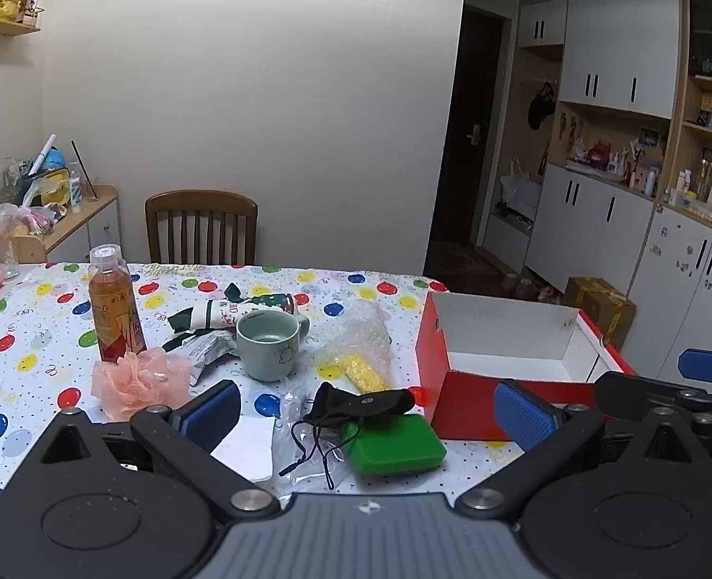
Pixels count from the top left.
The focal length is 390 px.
[request] Who is nearer to the camera, the point at 223,72 or the rigid box at 509,360?
[reply] The rigid box at 509,360
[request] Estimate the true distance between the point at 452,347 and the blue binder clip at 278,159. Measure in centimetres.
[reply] Can't see any blue binder clip
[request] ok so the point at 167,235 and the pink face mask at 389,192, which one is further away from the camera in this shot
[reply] No pink face mask in view
